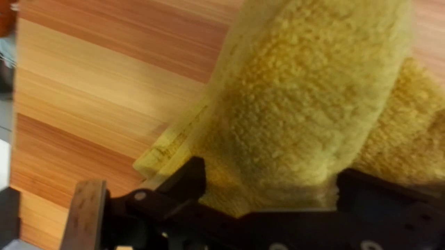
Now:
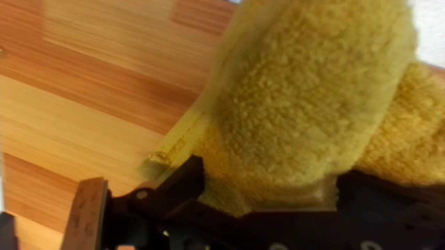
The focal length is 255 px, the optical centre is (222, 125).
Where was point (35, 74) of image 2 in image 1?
[64, 17]
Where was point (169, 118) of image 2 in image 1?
[212, 61]
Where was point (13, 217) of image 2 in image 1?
[19, 193]
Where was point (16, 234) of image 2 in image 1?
[19, 214]
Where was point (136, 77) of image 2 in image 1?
[179, 14]
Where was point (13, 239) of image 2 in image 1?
[15, 220]
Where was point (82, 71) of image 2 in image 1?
[119, 10]
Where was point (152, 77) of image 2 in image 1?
[197, 13]
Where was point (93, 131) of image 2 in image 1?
[123, 81]
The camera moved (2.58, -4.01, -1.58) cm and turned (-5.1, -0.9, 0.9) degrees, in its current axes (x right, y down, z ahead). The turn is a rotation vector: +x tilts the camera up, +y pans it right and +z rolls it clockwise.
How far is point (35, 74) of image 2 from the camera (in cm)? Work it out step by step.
In image 1: (64, 17)
Lens distortion: small
Without the rotation = (64, 17) rotated by (5.1, 0.9, -0.9) degrees = (61, -7)
Disparity in y = -7 - 74 = -81 px
Pixels from centre = -7 - 125 = -132 px
Depth = (focal length × move down - pixels from centre × move ahead) / disparity = (255 × (-4.01) - (-132) × (-1.58)) / (-81) = (-1022.55 - 208.56) / (-81) = -1231.11 / (-81) = 15.2 cm
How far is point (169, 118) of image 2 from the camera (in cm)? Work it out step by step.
In image 1: (212, 61)
Lens distortion: small
Without the rotation = (212, 61) rotated by (5.1, 0.9, -0.9) degrees = (215, 36)
Disparity in y = 36 - 118 = -82 px
Pixels from centre = 36 - 125 = -89 px
Depth = (focal length × move down - pixels from centre × move ahead) / disparity = (255 × (-4.01) - (-89) × (-1.58)) / (-82) = (-1022.55 - 140.62) / (-82) = -1163.17 / (-82) = 14.2 cm
